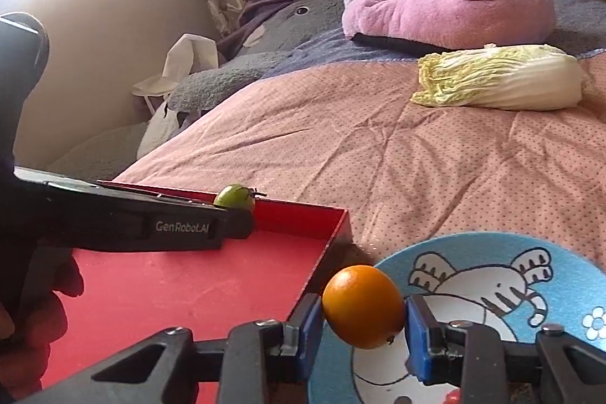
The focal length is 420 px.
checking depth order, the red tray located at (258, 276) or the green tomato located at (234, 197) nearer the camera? green tomato
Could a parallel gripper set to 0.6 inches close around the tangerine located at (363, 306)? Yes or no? No
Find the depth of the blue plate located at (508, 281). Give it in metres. 0.274
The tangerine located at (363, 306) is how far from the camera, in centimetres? 13.1
